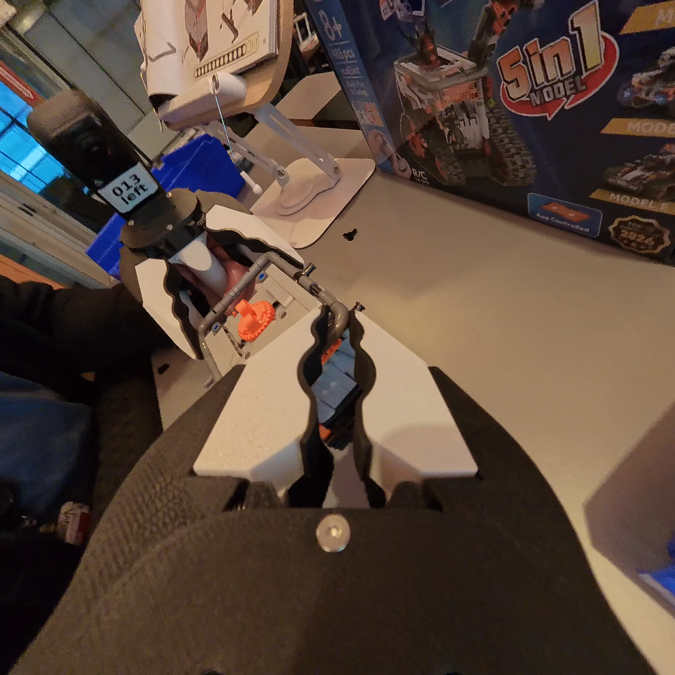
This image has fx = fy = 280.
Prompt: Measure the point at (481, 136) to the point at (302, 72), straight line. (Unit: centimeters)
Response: 111.2 cm.

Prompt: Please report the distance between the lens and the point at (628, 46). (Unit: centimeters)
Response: 11.9 cm.

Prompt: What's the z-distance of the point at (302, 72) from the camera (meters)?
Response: 0.981 m.

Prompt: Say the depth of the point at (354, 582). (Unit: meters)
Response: 0.044 m.

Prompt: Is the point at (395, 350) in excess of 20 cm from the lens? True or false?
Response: False.

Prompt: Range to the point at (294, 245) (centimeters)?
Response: 39.3 cm.

